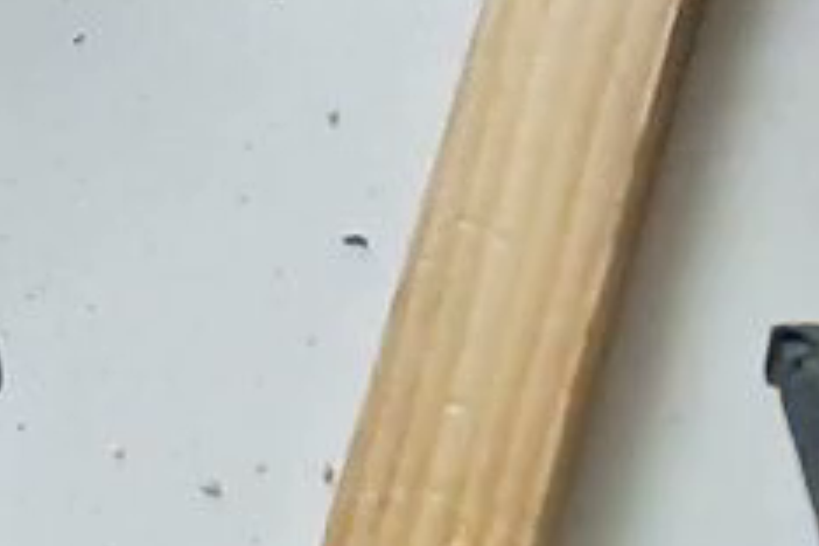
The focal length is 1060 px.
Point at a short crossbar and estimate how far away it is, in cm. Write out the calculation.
Pixel: (526, 271)
Edges: (402, 282), (604, 337)
Span in the image = sqrt((604 - 402)**2 + (337 - 282)**2) = 209 px
Actual span ~ 2.7 cm
Distance from the camera = focal length * actual span / span in the image = 1060 * 2.7 / 209 = 13.7 cm
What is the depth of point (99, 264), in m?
0.159
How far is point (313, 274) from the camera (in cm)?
14.4
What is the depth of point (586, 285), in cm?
12.4
